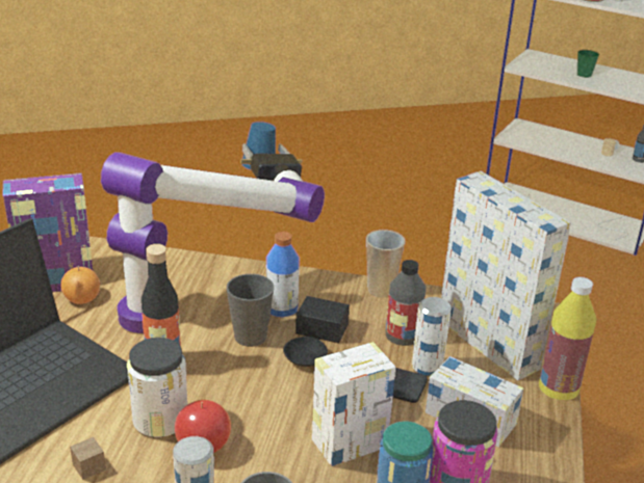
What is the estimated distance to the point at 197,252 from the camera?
1896 millimetres

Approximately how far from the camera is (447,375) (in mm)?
1472

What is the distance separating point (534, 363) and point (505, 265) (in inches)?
7.46

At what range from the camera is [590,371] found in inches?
108.67

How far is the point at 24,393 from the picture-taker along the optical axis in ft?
4.900

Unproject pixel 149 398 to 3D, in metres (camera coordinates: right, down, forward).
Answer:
(-0.259, 0.235, 1.389)

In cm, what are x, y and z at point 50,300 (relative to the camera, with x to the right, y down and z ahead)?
(-48.0, 10.5, 164.3)

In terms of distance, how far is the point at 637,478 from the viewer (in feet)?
7.846

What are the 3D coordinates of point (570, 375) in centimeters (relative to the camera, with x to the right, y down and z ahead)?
(40.7, 22.0, 151.8)

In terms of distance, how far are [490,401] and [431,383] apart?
101mm

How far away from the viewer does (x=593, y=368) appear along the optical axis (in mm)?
2773

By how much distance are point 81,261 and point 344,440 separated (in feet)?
2.152

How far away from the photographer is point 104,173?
1.524 metres

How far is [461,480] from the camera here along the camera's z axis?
4.280 feet

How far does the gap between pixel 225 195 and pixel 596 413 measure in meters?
1.467

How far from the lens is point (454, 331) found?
169.6 cm

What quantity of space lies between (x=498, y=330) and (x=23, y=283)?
0.818m
